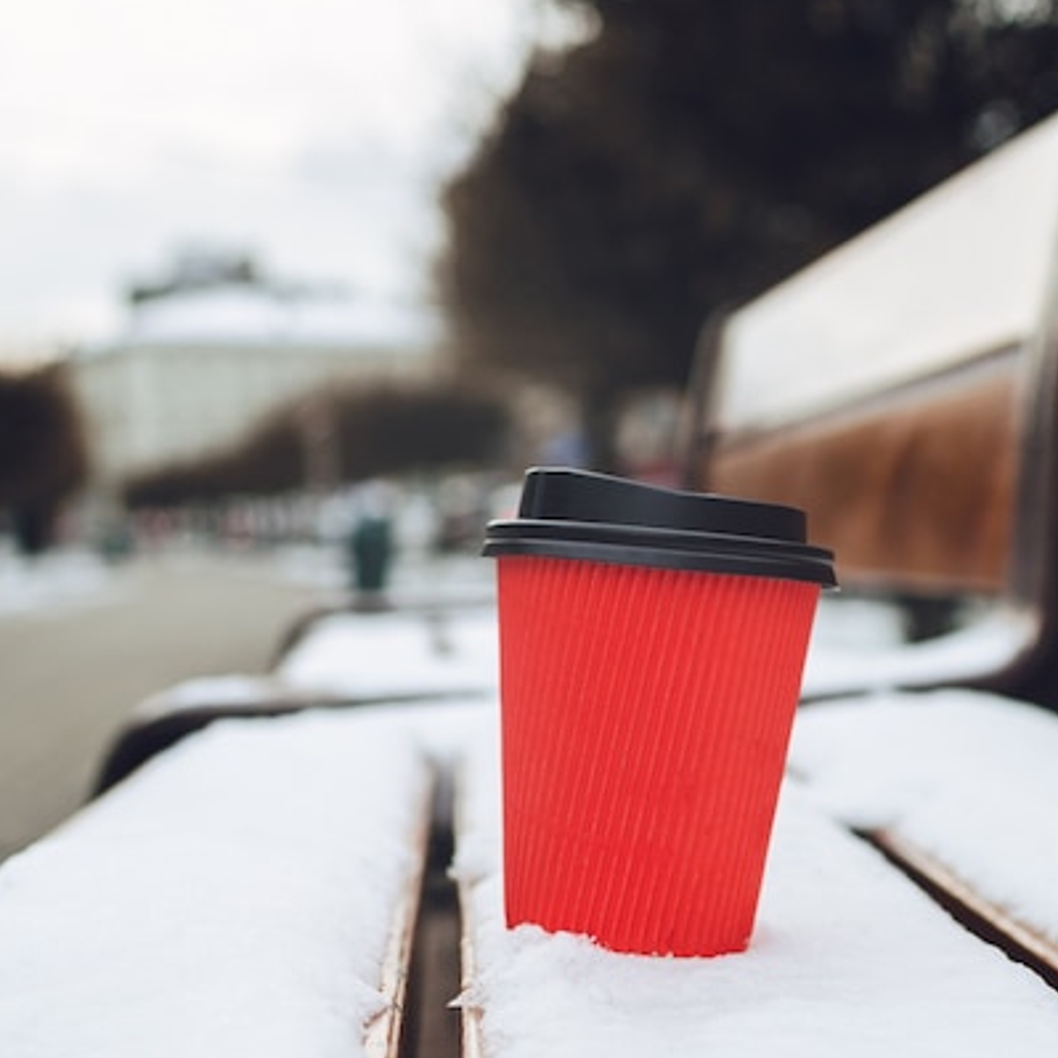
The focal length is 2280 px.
In this image, is the red paper cup narrower than 43 millimetres? Answer yes or no. no
Give an estimate of the overall length of the red paper cup. Give it in mm. 118 millimetres
Longest visible extent of the black plastic lid, in mm? 85 millimetres
